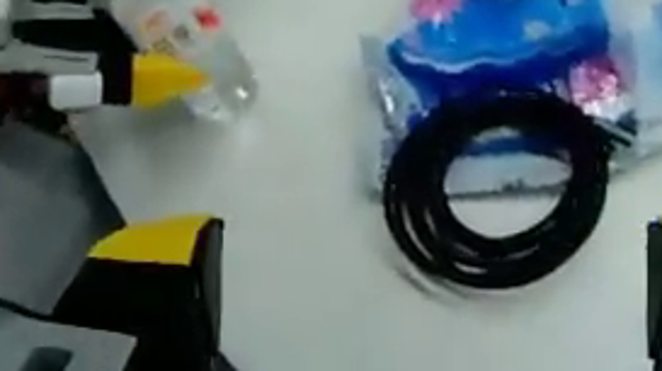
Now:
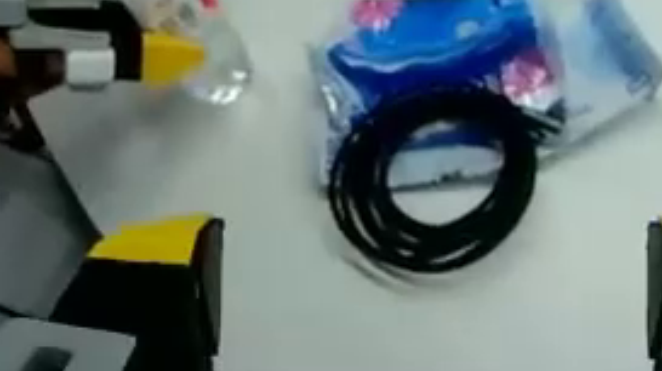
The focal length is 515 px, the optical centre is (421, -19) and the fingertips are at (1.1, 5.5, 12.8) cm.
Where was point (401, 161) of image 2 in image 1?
[460, 167]
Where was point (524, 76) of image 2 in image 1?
[594, 83]
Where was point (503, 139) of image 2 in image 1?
[570, 149]
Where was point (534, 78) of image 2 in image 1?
[604, 86]
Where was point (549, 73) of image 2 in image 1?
[620, 82]
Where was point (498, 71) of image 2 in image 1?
[567, 76]
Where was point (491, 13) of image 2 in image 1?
[560, 14]
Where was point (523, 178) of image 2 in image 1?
[593, 191]
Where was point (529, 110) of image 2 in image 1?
[599, 119]
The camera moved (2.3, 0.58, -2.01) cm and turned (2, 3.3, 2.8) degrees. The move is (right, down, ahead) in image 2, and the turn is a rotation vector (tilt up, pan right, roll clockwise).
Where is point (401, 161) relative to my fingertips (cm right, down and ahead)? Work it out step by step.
Same point in image 1: (460, 167)
Lens distortion: too large to triangulate
Depth by eye ~ 28.5 cm
Right of the camera ~ -1.2 cm
Down from the camera ~ 10.4 cm
Offset = (right, down, depth) - fingertips = (-1.2, 10.4, 28.5) - (1.1, 5.5, 12.8) = (-2.3, 4.9, 15.7) cm
Between the fingers? no
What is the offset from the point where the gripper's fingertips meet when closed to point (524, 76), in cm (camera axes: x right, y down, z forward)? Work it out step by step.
Same point in image 1: (594, 83)
Lens distortion: too large to triangulate
Depth by eye ~ 29.5 cm
Right of the camera ~ 6.1 cm
Down from the camera ~ 5.6 cm
Offset = (right, down, depth) - fingertips = (6.1, 5.6, 29.5) - (1.1, 5.5, 12.8) = (5.0, 0.1, 16.7) cm
Between the fingers? no
